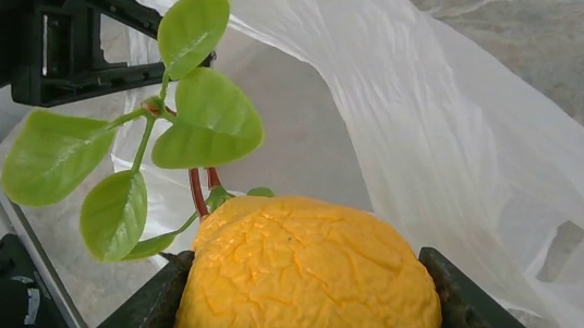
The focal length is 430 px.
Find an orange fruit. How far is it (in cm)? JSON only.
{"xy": [306, 288], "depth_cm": 6.9}
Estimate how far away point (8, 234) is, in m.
0.510
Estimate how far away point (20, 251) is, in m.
0.490
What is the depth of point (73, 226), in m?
0.486
